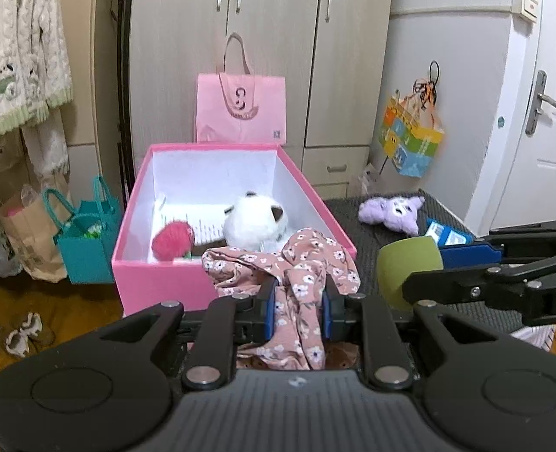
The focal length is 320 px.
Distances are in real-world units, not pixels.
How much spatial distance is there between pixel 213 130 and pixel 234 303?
100.1 cm

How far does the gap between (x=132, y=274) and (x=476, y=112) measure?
3.298ft

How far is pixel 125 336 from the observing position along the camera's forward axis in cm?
8.0

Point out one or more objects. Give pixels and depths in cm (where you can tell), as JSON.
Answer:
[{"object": "open pink box", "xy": [161, 280], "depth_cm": 23.6}, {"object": "white plush toy", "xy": [255, 223], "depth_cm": 39.4}, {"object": "floral pink cloth", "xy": [291, 267], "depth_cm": 14.3}, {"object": "dark table", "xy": [356, 236]}]

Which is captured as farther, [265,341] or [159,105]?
[159,105]

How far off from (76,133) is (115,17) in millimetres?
524

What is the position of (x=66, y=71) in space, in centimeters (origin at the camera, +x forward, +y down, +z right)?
(84.6, -51.7, -74.8)

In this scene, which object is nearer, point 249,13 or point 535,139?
point 535,139

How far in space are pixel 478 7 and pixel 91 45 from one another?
135.5cm

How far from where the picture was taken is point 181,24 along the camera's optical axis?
91.5 cm

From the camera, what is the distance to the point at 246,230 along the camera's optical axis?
1.298 feet

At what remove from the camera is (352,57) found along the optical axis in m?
1.17

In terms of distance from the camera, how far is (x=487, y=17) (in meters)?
0.67

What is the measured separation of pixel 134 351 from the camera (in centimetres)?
6.8

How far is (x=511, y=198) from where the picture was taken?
905mm

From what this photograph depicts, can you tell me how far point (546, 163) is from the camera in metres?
0.86

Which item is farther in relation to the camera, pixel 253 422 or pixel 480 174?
pixel 480 174

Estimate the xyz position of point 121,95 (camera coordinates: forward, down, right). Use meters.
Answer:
(1.022, -0.471, -0.585)
